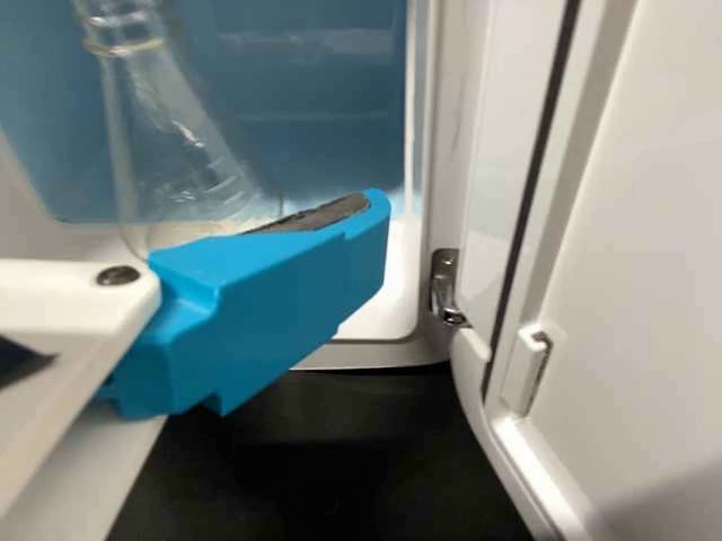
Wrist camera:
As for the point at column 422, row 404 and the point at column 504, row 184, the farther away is the point at column 422, row 404.
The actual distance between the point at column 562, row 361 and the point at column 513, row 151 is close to 6.0 centimetres.
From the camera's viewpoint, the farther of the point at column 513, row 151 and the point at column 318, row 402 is the point at column 318, row 402.
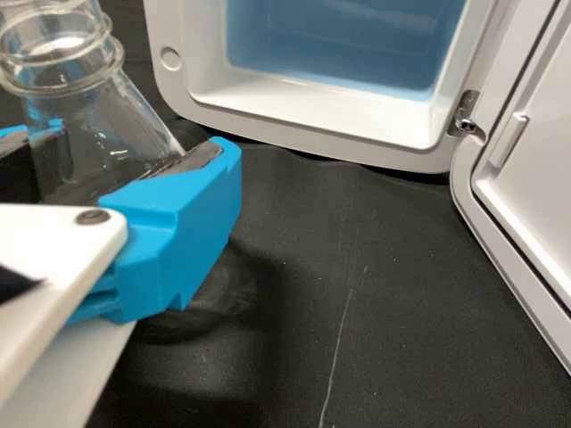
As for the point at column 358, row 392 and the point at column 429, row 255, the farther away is the point at column 429, row 255.
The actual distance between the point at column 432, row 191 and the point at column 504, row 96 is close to 9.0 centimetres.
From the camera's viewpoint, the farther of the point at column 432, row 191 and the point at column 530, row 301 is the point at column 432, row 191.
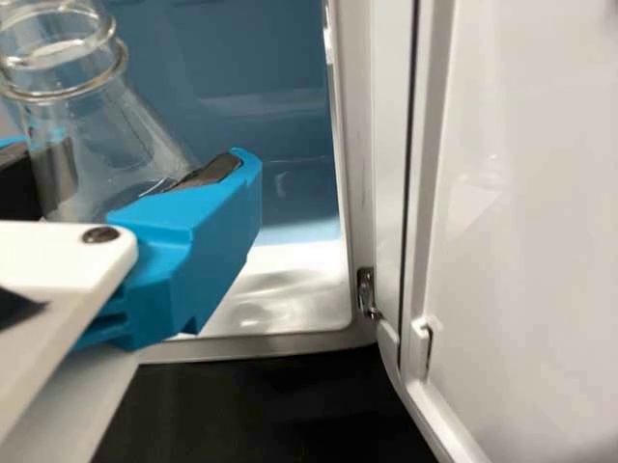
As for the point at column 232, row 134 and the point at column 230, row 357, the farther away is the point at column 232, row 134.
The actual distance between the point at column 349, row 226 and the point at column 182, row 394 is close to 15.9 centimetres.
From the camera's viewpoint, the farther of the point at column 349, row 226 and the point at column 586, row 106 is the point at column 349, row 226.
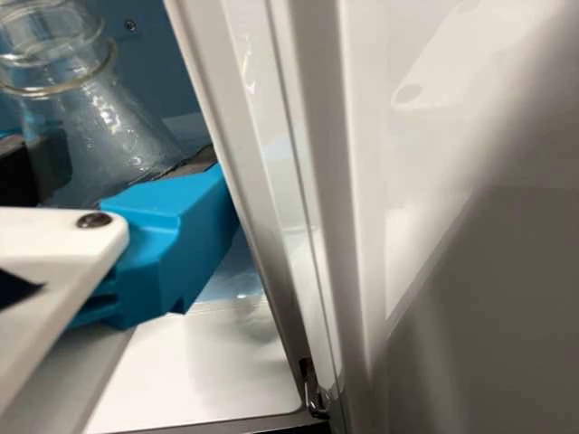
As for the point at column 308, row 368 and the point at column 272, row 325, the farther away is the point at column 272, row 325.
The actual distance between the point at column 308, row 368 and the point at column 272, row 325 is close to 8.0 centimetres.
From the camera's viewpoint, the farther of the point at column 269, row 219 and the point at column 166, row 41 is the point at column 166, row 41.
